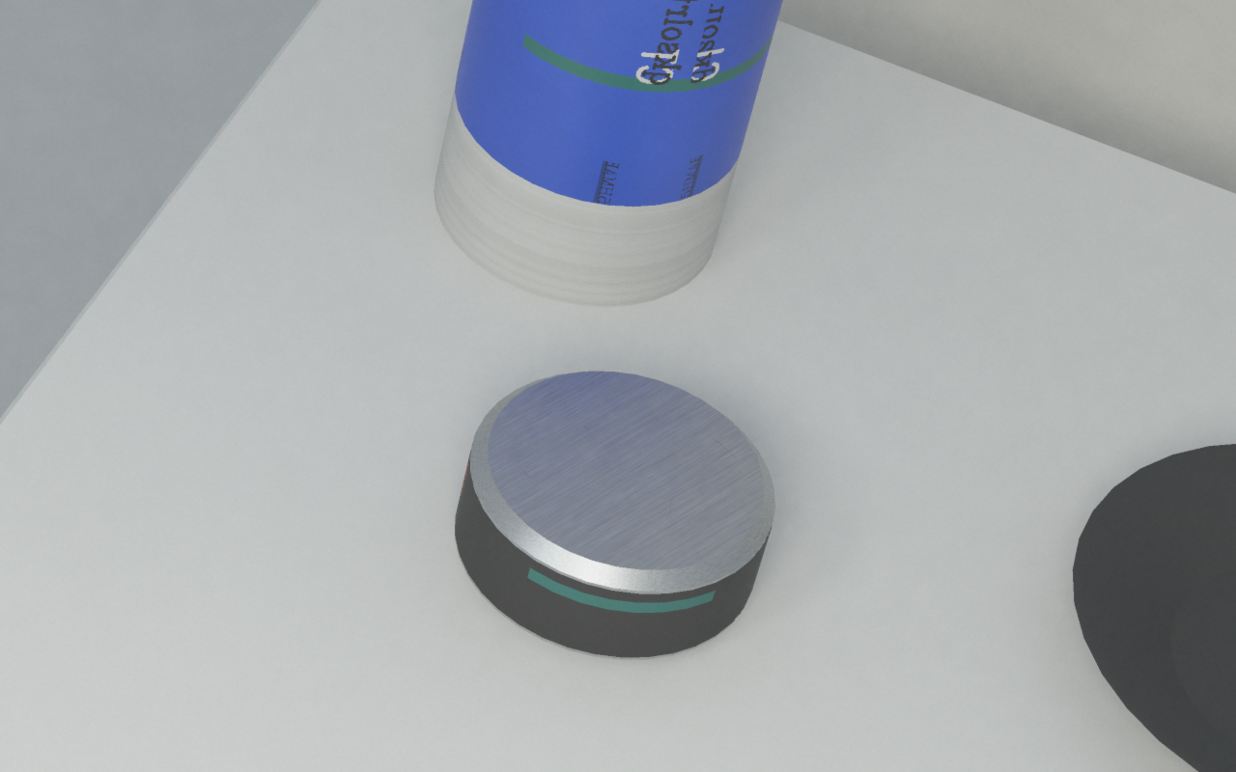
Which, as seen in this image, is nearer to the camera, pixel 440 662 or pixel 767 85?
pixel 440 662

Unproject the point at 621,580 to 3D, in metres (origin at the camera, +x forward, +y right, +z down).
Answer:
(1.038, 0.001, 0.052)

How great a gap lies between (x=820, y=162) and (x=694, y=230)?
0.089 metres

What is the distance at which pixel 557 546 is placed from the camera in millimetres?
1039

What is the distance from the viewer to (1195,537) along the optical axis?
44.42 inches

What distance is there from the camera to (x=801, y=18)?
1398 mm

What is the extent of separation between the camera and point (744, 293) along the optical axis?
46.62 inches

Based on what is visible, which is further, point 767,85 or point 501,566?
point 767,85

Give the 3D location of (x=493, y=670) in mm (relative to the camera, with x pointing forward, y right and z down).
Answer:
(1050, -33, 76)

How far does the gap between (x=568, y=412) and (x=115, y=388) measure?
0.130m

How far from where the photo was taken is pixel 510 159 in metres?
1.139

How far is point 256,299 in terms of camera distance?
3.740 ft

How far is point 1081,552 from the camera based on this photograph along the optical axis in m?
1.098

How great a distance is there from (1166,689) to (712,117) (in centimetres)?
20.9

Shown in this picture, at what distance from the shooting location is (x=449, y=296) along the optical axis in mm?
1157

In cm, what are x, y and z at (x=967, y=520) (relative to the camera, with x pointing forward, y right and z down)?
(112.9, 10.1, 3.9)

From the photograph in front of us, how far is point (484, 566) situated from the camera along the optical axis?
105.8cm

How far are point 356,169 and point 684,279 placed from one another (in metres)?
0.106

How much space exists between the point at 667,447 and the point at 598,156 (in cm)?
9.9

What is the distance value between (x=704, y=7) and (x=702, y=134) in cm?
5.0
